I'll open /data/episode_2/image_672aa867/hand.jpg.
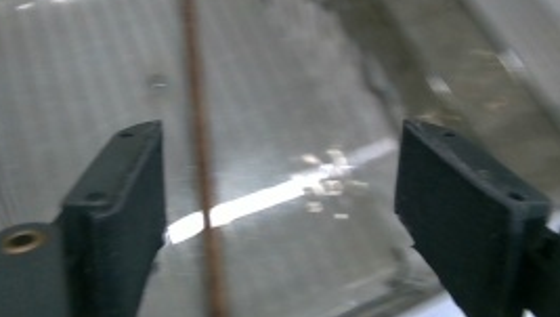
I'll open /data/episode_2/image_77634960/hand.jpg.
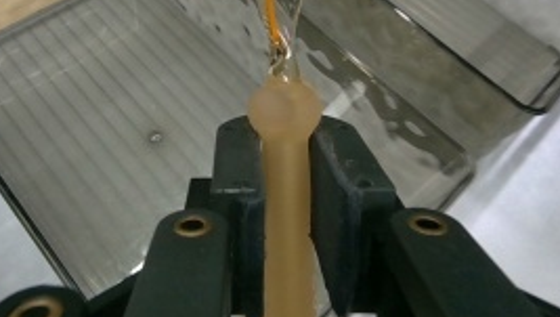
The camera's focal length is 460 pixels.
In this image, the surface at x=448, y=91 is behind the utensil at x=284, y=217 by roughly 146 mm.
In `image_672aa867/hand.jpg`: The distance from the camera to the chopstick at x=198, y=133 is 211 mm.
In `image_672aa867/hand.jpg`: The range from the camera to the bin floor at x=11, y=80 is 200 mm.
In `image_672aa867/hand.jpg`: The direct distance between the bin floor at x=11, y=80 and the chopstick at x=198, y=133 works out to 90 mm.
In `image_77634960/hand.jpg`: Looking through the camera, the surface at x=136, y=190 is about 242 mm away.
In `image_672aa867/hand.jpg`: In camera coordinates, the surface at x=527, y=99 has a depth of 268 mm.
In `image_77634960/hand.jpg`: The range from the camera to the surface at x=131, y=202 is 238 mm.
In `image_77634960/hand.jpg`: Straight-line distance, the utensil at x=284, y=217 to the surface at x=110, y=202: 170 mm.
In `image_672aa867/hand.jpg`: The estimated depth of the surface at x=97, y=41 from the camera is 219 mm.
